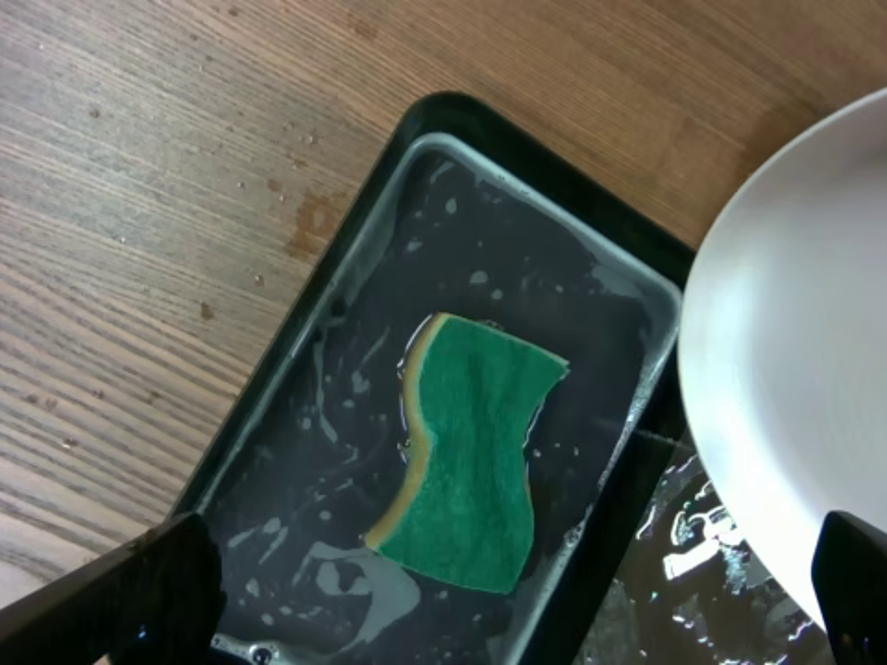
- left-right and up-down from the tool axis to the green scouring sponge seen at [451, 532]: left: 30 mm, then down: 133 mm
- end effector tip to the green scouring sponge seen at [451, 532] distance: 194 mm
